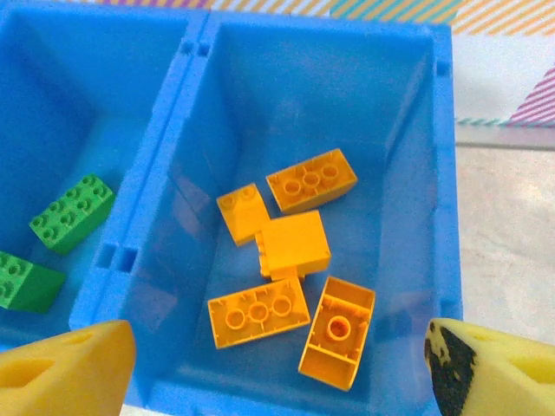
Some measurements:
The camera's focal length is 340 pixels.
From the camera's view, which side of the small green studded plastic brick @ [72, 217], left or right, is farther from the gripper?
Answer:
left
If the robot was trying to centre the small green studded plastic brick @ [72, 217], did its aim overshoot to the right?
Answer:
yes
